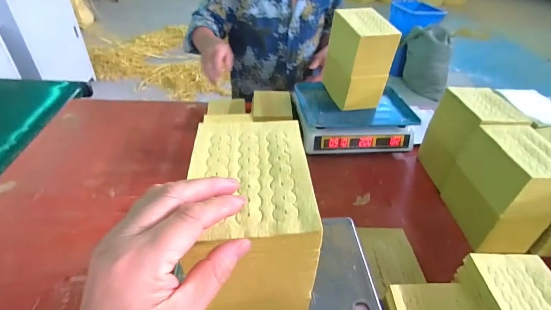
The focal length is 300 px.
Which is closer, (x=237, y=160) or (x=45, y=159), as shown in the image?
(x=237, y=160)

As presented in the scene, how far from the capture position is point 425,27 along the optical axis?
244.9 centimetres

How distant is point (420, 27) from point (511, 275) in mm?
2573

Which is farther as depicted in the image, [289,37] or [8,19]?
[8,19]

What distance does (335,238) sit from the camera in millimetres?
507

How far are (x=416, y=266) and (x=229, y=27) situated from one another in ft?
3.05

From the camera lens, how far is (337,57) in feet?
2.65

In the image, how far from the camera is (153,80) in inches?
106.74

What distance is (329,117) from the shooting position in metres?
0.81

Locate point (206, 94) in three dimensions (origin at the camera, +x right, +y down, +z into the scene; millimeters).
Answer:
(-584, -526, 2612)

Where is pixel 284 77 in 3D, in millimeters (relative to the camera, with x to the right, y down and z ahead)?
(34, -281, 1087)

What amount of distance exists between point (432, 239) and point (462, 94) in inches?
13.35

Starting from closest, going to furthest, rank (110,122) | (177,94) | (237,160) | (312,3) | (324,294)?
(237,160) < (324,294) < (110,122) < (312,3) < (177,94)

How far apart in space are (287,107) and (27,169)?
65.4 centimetres

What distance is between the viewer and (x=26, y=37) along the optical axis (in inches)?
74.03

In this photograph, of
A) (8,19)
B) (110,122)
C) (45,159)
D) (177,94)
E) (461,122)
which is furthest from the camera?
(177,94)

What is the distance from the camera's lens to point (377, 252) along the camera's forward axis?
59.9 cm

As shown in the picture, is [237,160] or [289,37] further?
[289,37]

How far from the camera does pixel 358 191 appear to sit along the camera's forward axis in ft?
2.43

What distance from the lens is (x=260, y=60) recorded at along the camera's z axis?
106.4 centimetres

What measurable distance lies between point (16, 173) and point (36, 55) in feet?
5.55

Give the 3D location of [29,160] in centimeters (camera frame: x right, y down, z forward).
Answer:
(-58.2, 1.1, 75.0)

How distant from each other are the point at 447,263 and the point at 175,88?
2.55m
